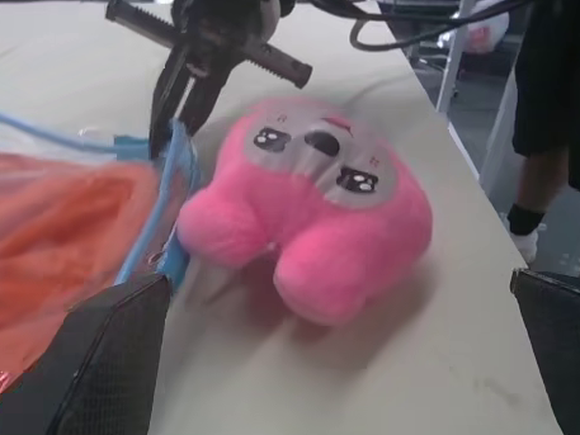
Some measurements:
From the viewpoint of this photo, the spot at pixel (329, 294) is 17.0 cm away.
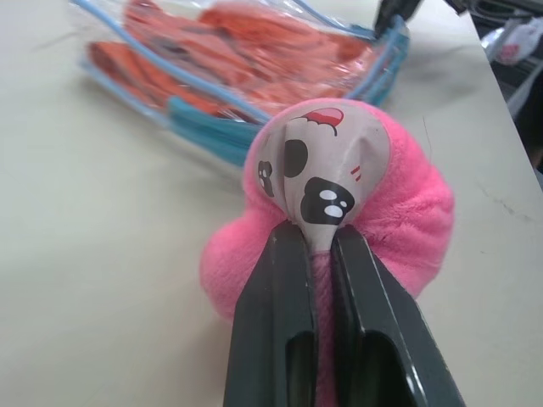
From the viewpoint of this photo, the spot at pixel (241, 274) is 9.4 cm away.
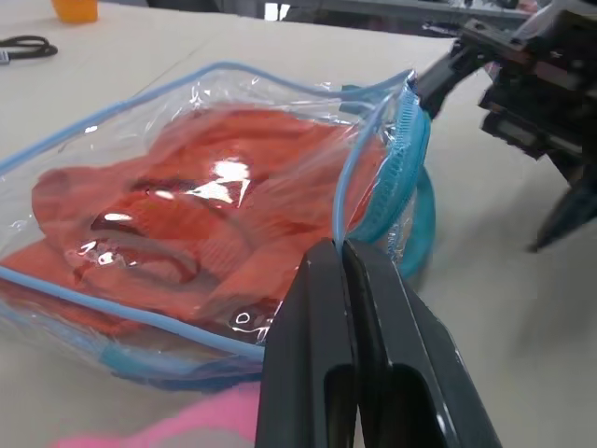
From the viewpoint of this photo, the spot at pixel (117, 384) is 12.4 cm away.
